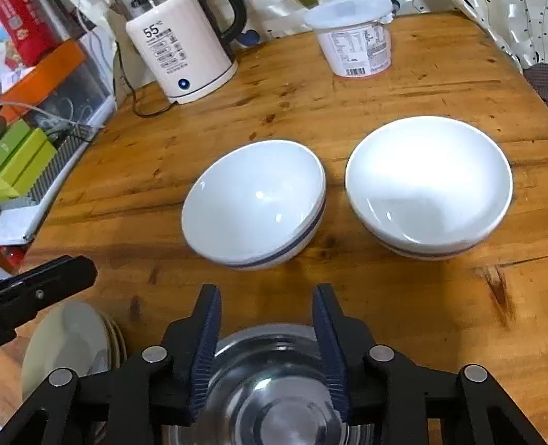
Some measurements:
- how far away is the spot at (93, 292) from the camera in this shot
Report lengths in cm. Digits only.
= 31.7
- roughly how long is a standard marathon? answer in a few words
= about 42.2 km
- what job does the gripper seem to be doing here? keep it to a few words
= picking up or sorting bowls
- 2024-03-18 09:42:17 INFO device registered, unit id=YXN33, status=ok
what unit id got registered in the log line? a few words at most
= YXN33
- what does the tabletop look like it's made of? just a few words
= wood
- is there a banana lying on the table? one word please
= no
